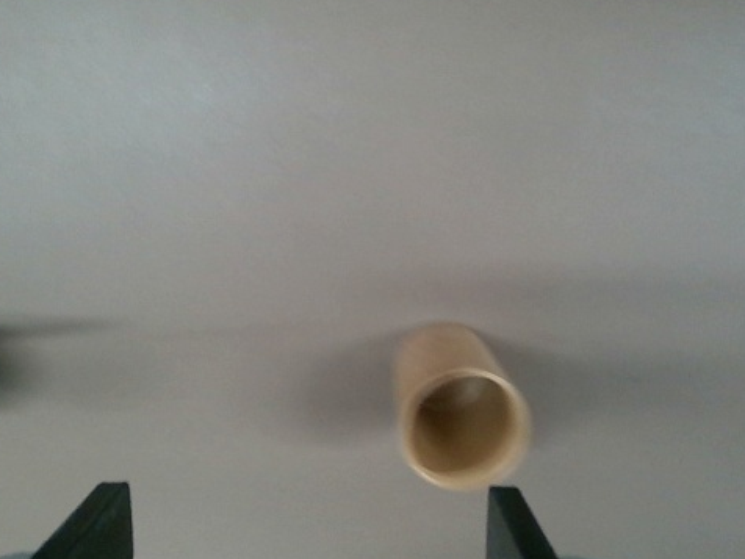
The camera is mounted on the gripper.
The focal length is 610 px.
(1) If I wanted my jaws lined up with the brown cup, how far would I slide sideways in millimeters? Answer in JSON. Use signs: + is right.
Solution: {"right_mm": 101}
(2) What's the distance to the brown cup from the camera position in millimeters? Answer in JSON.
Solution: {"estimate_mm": 498}
